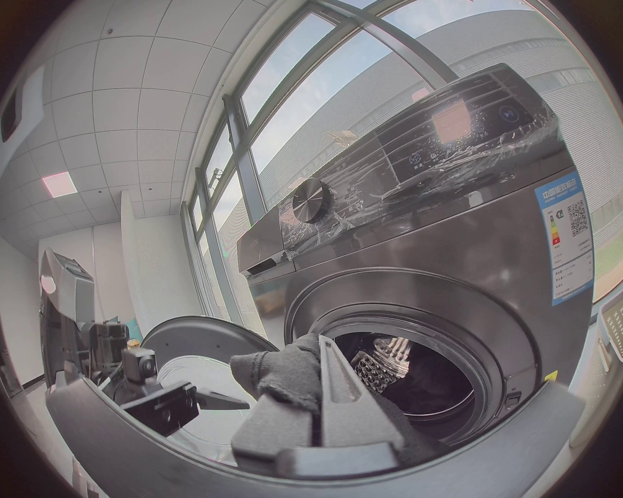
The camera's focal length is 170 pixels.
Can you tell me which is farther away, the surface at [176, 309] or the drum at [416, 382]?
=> It's the surface at [176, 309].
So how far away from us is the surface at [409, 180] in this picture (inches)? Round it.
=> Estimated at 5 inches.
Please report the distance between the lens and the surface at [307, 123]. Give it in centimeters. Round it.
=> I'd estimate 103 centimeters.
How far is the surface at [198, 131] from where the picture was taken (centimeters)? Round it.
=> Close to 185 centimeters.
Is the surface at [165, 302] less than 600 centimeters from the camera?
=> Yes
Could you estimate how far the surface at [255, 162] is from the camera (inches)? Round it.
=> Looks like 59 inches.
